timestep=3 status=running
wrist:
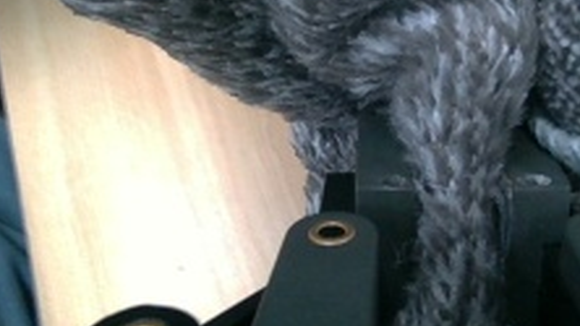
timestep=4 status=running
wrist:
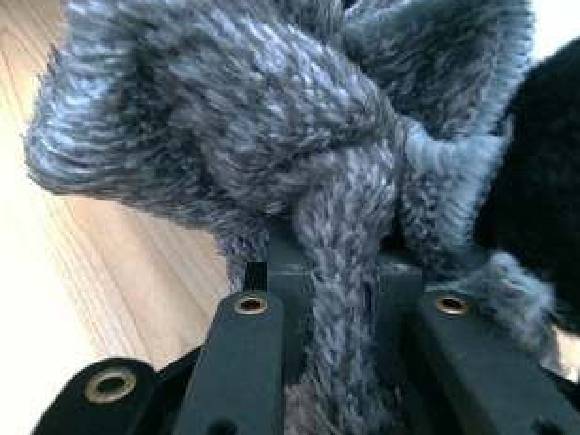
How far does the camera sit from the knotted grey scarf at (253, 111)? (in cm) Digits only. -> 7.6
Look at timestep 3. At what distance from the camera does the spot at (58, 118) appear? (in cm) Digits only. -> 28.2
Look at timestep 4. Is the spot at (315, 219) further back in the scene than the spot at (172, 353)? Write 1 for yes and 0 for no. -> 0
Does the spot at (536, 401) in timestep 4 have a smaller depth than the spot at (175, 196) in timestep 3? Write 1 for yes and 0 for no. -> 1
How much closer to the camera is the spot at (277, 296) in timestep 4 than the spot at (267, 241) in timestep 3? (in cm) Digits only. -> 14.6
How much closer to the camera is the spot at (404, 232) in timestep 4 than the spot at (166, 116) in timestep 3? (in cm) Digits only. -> 17.2
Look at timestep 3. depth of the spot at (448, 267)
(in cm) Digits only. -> 7.6
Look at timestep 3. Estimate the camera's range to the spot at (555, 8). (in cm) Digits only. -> 7.7
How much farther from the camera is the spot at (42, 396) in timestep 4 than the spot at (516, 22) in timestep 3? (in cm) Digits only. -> 6.2
